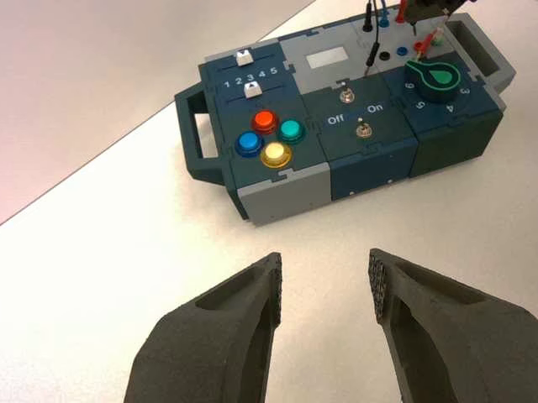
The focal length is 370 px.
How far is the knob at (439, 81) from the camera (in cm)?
40.5
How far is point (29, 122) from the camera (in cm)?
42.7
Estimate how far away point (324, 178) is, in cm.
39.1
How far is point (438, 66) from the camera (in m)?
0.402
